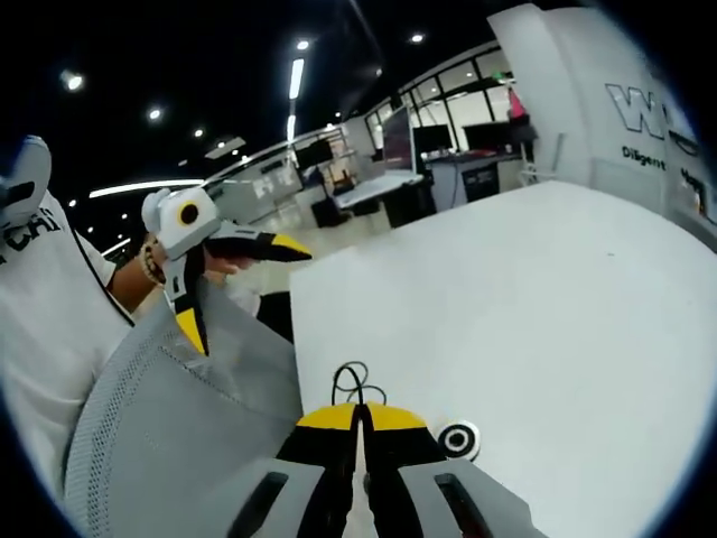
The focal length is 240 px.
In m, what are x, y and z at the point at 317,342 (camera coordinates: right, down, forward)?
(-0.064, 0.083, 0.336)

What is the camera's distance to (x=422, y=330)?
296mm

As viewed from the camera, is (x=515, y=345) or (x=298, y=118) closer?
(x=515, y=345)

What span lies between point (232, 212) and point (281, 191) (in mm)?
1356

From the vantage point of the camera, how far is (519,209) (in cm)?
54.2

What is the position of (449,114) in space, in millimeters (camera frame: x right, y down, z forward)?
(1497, -2900, 3044)

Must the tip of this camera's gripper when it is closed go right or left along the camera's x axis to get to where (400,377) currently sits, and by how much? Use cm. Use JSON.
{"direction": "right", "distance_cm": 3.9}

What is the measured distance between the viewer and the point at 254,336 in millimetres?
309

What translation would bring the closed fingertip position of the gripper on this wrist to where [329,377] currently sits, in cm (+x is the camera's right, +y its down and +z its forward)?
(-4.3, 5.0, 14.8)

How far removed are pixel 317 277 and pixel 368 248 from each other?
5.82 inches

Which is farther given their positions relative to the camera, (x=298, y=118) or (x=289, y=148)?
(x=289, y=148)

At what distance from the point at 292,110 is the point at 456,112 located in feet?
9.34

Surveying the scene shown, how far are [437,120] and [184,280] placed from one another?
465.0 centimetres

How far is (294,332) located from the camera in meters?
0.37

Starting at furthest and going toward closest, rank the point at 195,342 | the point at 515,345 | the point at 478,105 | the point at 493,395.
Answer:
the point at 478,105 > the point at 515,345 > the point at 493,395 > the point at 195,342

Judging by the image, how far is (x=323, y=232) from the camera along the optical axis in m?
3.63

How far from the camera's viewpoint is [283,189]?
16.639 feet

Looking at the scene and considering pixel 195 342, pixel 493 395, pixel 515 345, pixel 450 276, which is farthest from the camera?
pixel 450 276

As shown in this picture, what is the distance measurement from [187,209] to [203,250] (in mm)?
61

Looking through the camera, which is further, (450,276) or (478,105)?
(478,105)

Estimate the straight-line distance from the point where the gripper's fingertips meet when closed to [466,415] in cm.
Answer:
12.4

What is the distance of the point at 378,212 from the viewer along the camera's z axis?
357.6cm

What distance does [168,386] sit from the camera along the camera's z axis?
0.533 ft

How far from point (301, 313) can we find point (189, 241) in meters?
0.24

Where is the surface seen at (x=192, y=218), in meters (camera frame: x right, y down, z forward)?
(-0.184, -0.074, 0.201)

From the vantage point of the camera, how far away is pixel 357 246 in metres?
0.62

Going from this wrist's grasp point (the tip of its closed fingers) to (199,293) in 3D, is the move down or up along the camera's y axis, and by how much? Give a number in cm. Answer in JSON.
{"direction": "up", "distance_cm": 5.2}
